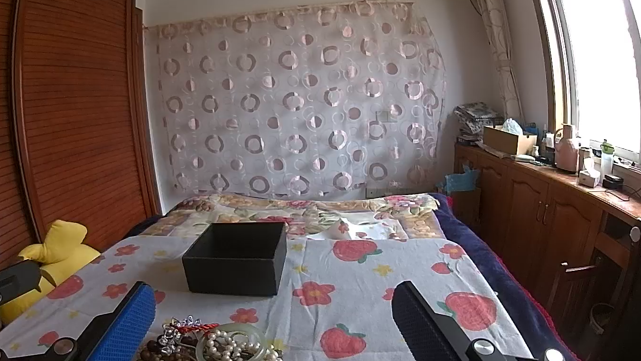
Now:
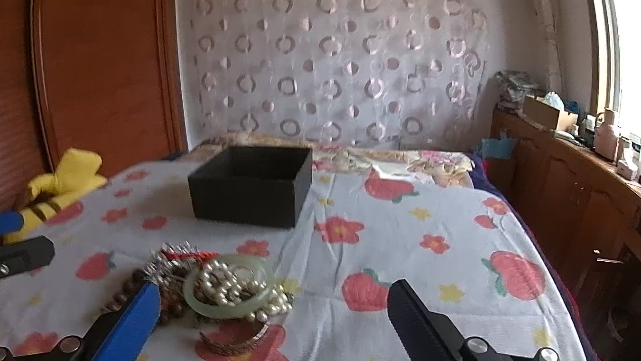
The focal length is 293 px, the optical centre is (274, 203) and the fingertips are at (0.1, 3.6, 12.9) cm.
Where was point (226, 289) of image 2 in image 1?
[230, 352]
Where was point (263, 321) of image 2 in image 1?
out of view
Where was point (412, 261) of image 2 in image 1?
[376, 311]
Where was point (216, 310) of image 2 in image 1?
out of view
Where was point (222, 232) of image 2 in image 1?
[214, 302]
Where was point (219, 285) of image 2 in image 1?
[223, 349]
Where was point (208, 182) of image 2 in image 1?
[199, 261]
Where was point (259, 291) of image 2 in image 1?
[256, 352]
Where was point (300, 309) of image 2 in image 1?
out of view
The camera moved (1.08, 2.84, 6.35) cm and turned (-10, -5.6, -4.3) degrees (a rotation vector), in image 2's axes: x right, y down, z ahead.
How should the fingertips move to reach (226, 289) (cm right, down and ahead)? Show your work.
Same point in image 1: (230, 352)
Lens distortion: too large to triangulate
Depth by eye ≈ 21.7 cm
Right of the camera ≈ -3.7 cm
Down from the camera ≈ 6.7 cm
Offset = (right, down, depth) - fingertips = (-3.7, 6.7, 21.7) - (0.1, 3.6, 12.9) = (-3.8, 3.1, 8.8) cm
Between the fingers? no
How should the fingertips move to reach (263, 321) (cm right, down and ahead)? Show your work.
Same point in image 1: out of view, so can't triangulate
Depth by eye ≈ 19.7 cm
Right of the camera ≈ -0.7 cm
Down from the camera ≈ 8.4 cm
Offset = (right, down, depth) - fingertips = (-0.7, 8.4, 19.7) - (0.1, 3.6, 12.9) = (-0.8, 4.8, 6.8) cm
Between the fingers? no
